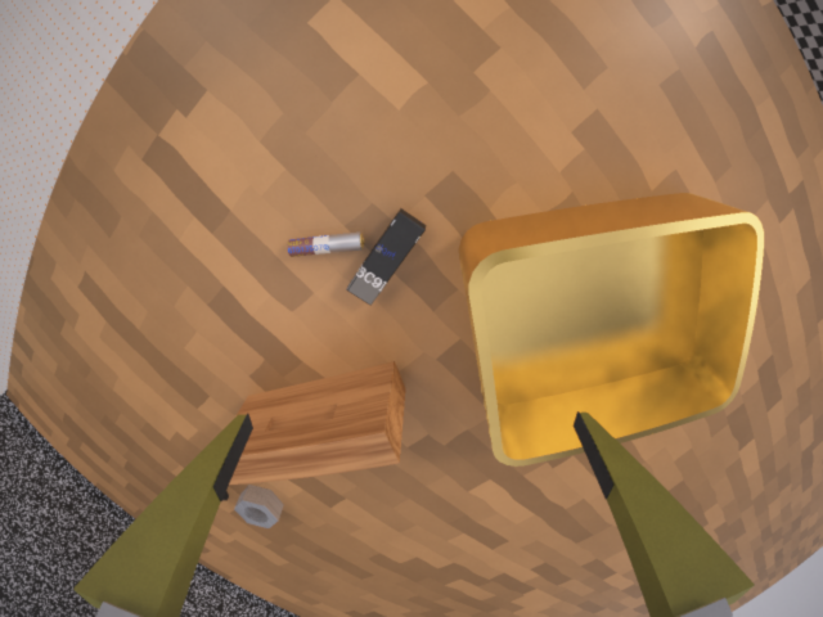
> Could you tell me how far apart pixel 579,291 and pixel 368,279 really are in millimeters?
128
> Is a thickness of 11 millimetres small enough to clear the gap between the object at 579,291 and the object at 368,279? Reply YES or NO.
YES.
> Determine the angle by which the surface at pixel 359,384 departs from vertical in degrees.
0
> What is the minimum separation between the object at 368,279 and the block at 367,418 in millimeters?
47
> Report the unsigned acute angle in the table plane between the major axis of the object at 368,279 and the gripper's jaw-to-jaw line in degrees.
55
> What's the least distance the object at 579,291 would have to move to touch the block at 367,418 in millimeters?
51
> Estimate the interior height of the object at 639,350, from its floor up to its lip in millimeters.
54
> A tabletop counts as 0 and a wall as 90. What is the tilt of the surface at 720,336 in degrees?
90
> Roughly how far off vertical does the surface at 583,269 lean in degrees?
90
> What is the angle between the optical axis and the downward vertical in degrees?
24
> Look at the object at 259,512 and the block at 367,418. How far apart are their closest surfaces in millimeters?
90
